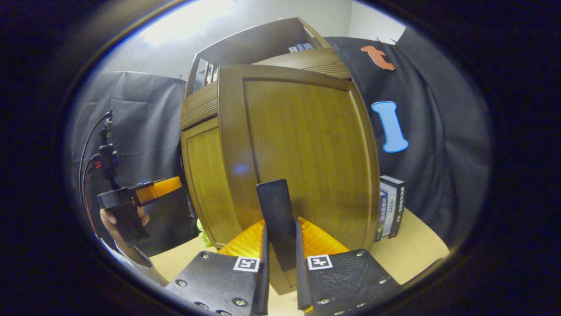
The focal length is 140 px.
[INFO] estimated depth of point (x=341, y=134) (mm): 225
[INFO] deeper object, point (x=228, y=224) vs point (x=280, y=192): point (x=228, y=224)
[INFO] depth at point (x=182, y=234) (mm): 656
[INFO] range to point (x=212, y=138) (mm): 361
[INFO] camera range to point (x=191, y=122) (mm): 379
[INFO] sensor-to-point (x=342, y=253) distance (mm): 69
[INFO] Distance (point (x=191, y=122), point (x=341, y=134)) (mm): 438
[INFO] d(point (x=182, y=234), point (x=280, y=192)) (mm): 1001
